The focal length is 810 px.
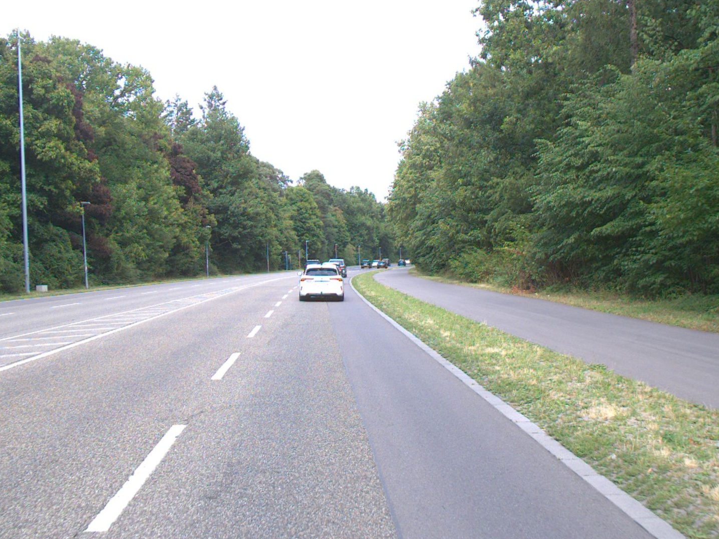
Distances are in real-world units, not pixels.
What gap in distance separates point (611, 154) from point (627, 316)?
7187 mm

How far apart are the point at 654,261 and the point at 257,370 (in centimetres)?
1689

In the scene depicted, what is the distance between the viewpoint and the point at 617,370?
11.0 metres

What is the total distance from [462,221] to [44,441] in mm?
41679

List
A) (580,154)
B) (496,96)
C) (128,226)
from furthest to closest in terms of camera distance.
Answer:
1. (128,226)
2. (496,96)
3. (580,154)

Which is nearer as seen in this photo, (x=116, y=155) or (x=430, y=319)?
(x=430, y=319)

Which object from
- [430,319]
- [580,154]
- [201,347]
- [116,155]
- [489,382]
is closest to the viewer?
[489,382]

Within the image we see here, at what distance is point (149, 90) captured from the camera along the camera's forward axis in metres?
66.0

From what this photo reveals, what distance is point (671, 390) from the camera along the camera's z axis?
30.2 feet

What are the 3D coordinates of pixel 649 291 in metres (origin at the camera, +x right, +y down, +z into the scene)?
(8.60, 0.62, 24.35)

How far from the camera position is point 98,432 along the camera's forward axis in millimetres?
7219

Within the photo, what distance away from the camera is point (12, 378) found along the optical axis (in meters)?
10.5

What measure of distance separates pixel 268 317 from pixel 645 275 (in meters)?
10.9

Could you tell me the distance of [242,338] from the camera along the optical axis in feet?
52.3

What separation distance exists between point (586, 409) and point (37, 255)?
152ft

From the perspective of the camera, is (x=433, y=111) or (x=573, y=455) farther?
(x=433, y=111)

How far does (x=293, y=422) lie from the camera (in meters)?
7.77

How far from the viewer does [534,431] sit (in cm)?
748

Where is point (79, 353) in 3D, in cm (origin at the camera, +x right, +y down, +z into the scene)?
(-468, 134, 1340)

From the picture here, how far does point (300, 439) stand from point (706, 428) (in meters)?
3.56

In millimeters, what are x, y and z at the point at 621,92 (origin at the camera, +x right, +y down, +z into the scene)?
(7412, -4772, 23068)

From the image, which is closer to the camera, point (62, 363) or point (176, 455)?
point (176, 455)

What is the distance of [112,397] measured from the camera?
904cm
